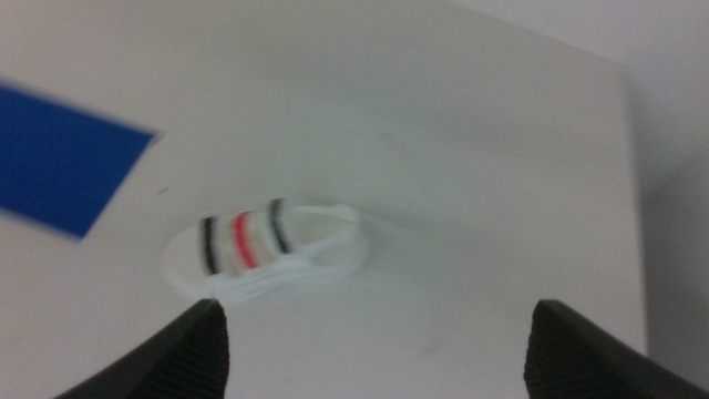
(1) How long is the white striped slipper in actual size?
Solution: At full length, the white striped slipper measures close to 127mm.
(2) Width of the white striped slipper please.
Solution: In reality, the white striped slipper is 54mm wide.
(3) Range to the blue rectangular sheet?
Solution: Along the camera's viewing axis, the blue rectangular sheet is 356mm out.
